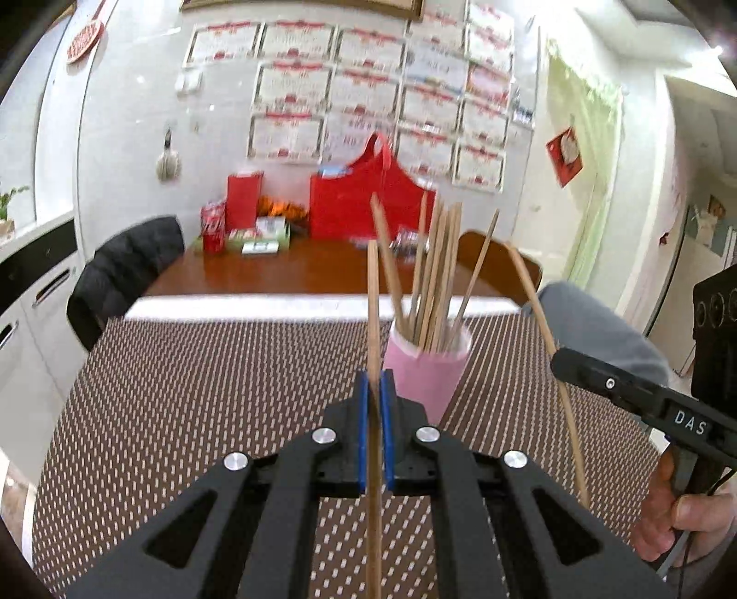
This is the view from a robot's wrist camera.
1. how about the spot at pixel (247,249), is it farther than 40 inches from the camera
no
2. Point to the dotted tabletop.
(184,392)
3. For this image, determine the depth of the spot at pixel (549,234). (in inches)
58.9 inches
